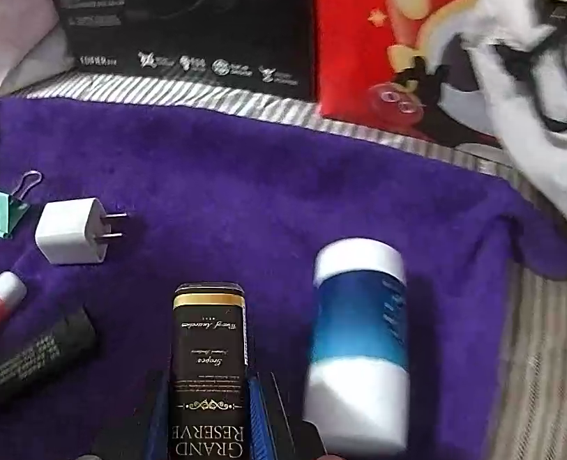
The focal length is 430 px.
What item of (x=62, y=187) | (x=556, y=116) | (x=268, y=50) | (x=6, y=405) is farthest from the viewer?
(x=268, y=50)

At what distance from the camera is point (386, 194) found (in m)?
0.199

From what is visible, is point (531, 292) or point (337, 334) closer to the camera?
point (337, 334)

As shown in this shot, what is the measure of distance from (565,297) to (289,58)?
0.705 ft

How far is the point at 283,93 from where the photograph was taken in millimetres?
287

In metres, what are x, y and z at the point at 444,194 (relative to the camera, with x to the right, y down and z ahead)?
(0.074, -0.017, 0.187)

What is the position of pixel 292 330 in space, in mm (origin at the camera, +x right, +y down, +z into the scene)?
(4, 42, 176)

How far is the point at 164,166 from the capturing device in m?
0.231

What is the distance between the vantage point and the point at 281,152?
0.687ft

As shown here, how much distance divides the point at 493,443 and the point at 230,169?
182 mm

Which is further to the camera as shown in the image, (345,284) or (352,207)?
(352,207)

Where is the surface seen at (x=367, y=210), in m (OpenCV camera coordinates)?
(0.040, -0.010, 0.204)

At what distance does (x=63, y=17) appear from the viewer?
0.285m

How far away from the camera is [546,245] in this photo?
17.7 centimetres

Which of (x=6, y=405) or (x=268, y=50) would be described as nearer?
(x=6, y=405)

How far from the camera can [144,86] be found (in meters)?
0.311

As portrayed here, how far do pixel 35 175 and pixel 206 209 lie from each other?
12.6 centimetres

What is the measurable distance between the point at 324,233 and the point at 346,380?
89 millimetres

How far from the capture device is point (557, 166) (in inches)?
5.09

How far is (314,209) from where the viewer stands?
212 millimetres

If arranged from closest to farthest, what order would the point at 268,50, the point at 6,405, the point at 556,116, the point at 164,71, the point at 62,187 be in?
the point at 556,116 < the point at 6,405 < the point at 62,187 < the point at 268,50 < the point at 164,71

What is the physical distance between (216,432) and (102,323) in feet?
0.328

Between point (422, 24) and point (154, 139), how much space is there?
157 millimetres
